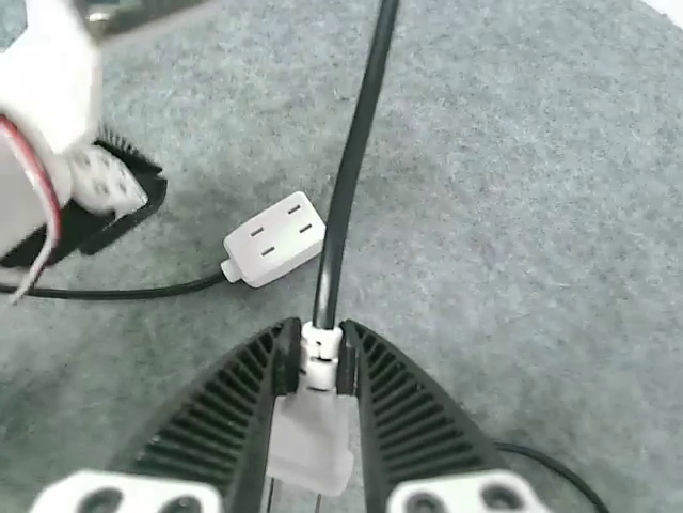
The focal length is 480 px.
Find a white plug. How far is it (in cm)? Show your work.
Pixel: (281, 237)
Edges: (224, 272), (318, 215)
Span in the image = √((318 − 224)² + (272 − 215)²) = 110 px
Actual span ≈ 5.6 cm
Distance = focal length × actual span / span in the image = 480 × 5.6 / 110 = 24.4 cm
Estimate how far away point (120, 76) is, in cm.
28.0
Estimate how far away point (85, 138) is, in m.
0.133
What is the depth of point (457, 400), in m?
0.249
